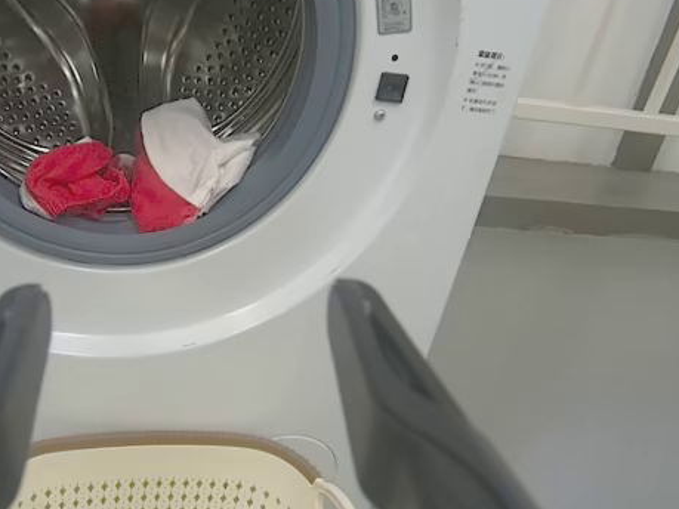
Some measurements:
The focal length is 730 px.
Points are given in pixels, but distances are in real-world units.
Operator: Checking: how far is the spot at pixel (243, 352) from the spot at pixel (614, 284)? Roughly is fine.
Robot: 1052 millimetres
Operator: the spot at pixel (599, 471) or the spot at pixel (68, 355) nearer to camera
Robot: the spot at pixel (68, 355)
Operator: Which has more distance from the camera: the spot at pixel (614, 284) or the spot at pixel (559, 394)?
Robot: the spot at pixel (614, 284)
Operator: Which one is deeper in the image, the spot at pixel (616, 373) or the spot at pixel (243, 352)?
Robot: the spot at pixel (616, 373)
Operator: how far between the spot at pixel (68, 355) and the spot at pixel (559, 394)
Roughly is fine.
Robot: 770 millimetres
